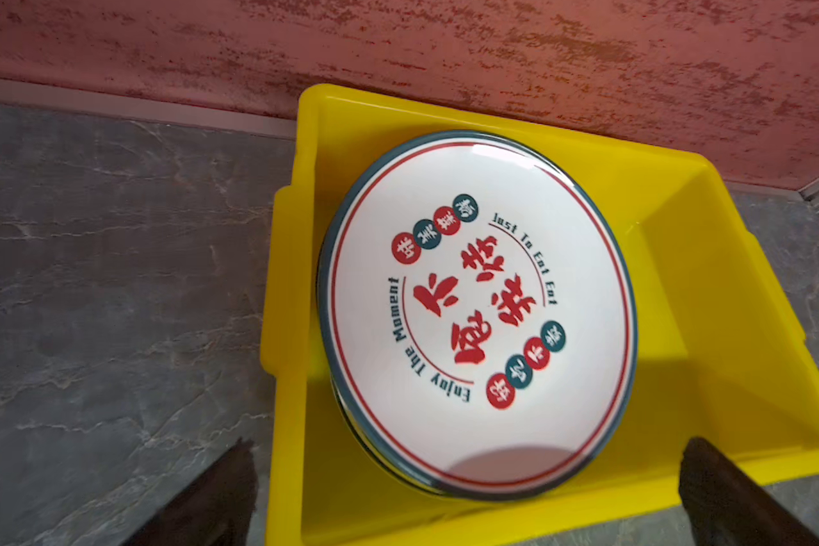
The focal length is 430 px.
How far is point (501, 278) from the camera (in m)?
0.281
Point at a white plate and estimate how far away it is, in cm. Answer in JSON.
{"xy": [479, 305], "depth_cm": 26.8}
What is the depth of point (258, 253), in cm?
31.1
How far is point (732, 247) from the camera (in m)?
0.372
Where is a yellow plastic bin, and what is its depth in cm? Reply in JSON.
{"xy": [731, 385], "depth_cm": 36.1}
